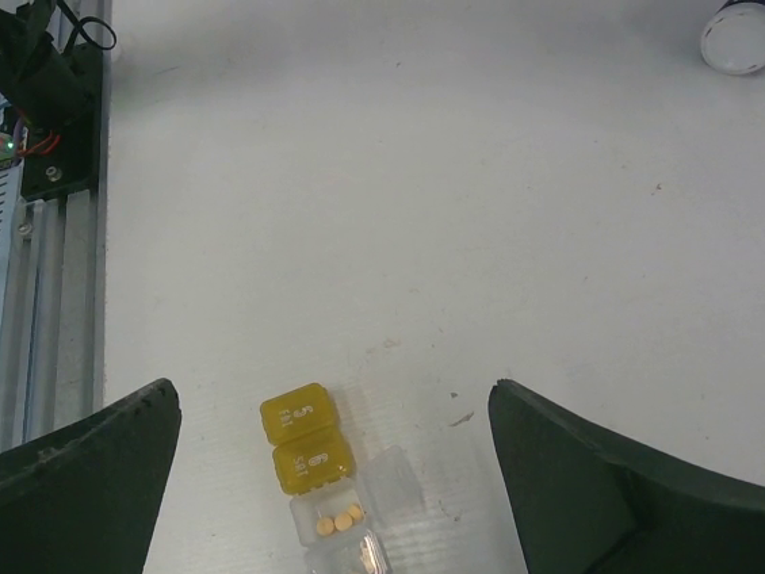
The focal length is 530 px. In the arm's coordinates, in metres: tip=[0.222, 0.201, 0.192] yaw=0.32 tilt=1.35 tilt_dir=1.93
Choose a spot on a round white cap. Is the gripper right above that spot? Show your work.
Round white cap: at (737, 37)
Where the gripper would land: (390, 493)
Error right in the image ≈ 0.266 m
Error up in the image ≈ 0.308 m
Image right, in the arm's axes = (cos(yaw), sin(yaw)) = (cos(0.32), sin(0.32)) = (0.949, 0.315)
Image up, in the arm's axes = (-sin(yaw), cos(yaw)) = (-0.315, 0.949)
Move = error right × image right + error up × image up = 0.266 × (0.949, 0.315) + 0.308 × (-0.315, 0.949) = (0.155, 0.376) m
New position = tip + move = (0.222, 0.201) + (0.155, 0.376) = (0.377, 0.577) m
Distance to move = √(0.155² + 0.376²) = 0.407 m
Lined up (within 0.02 m)? 0.407 ≥ 0.02, so no
